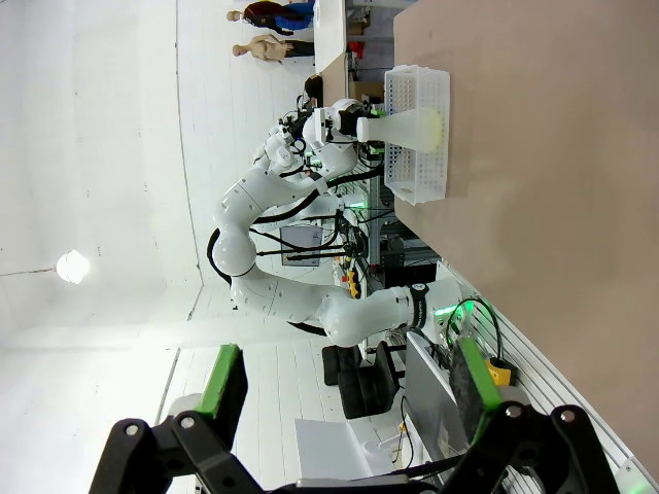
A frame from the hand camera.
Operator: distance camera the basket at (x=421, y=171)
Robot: 0.729 metres
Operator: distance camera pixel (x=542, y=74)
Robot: 0.411 metres
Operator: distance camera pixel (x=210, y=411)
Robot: 0.099 metres
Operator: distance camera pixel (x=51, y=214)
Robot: 4.305 metres
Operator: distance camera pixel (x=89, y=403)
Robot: 2.799 metres
